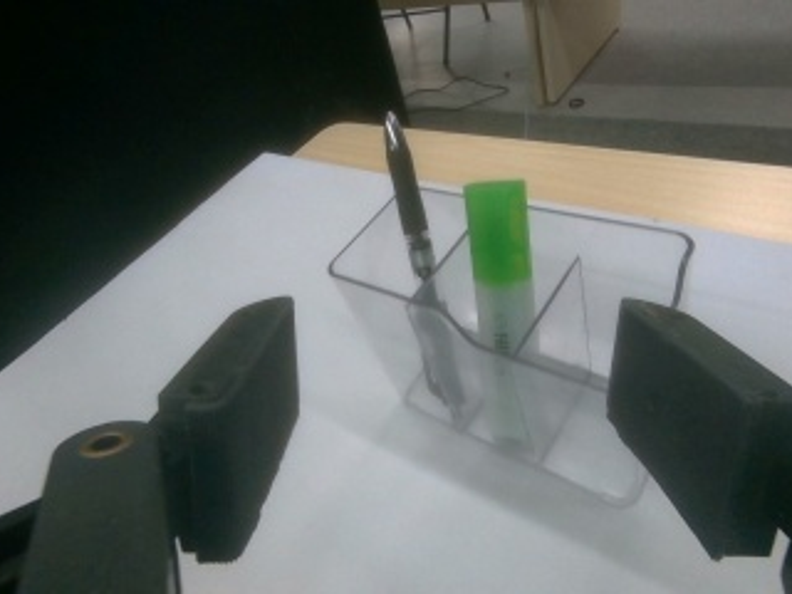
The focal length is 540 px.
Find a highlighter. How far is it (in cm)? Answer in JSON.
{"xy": [496, 199], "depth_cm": 21.1}
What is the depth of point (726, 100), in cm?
153.9
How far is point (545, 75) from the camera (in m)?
1.73
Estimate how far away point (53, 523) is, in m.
0.05
